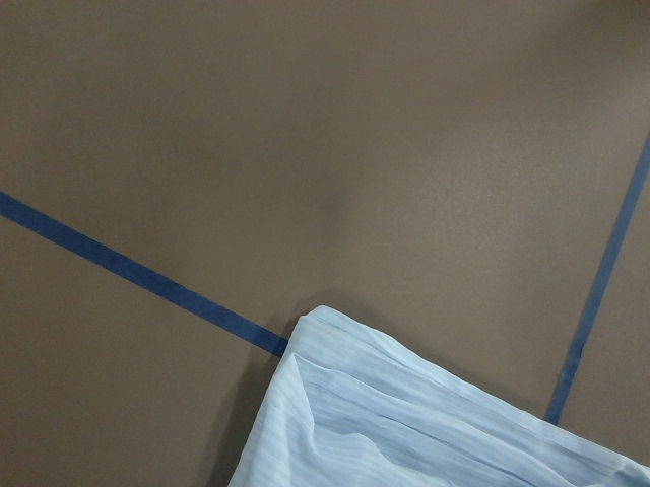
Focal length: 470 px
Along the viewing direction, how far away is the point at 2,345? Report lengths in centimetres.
approx. 22.0 centimetres
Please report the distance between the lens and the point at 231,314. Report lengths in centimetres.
approx. 24.3 centimetres
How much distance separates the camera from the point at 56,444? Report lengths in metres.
approx. 0.221 metres
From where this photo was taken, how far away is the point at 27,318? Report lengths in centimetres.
approx. 22.3 centimetres
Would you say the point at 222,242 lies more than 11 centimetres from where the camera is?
yes
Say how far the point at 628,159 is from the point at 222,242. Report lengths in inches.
approx. 10.4 inches
